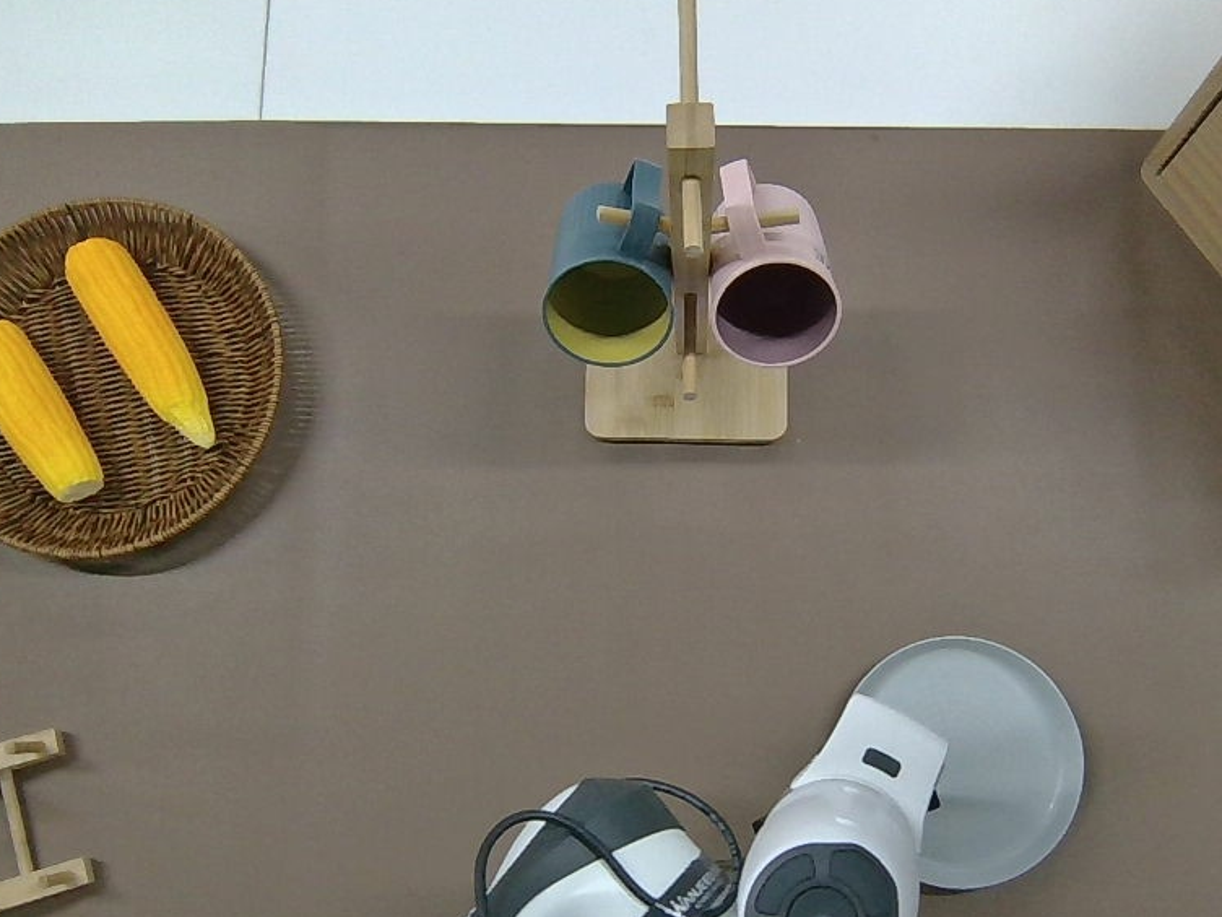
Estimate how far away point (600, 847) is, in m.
0.547
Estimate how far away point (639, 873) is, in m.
0.547
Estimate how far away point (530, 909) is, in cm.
51.9
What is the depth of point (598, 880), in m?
0.540
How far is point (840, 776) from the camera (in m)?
0.636
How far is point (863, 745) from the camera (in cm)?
64.2
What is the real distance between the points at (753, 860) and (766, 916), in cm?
3.0
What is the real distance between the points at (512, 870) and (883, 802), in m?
0.203
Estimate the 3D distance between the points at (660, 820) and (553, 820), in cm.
5.5
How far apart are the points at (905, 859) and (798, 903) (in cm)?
6.8
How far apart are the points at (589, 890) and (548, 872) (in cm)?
2.1
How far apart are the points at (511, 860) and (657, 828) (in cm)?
7.4
